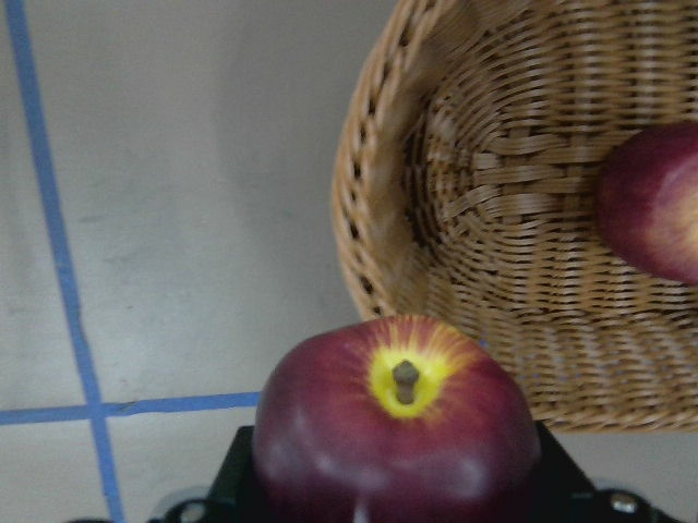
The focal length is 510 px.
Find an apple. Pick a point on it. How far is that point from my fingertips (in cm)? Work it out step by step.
Where the fingertips would meet: at (388, 445), depth: about 16.0 cm
Apple: at (390, 422), depth: about 12.1 cm
Ahead = object depth - fingertip depth = 12.1 - 16.0 = -3.9 cm
Right of the fingertips: about -0.3 cm
Down from the fingertips: about -2.0 cm
Straight-line distance = sqrt(ahead^2 + right^2 + down^2) = sqrt((-3.9)^2 + (-0.3)^2 + (-2.0)^2) = 4.4 cm
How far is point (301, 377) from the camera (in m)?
0.13
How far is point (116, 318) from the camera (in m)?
0.29
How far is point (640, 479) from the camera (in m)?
0.34
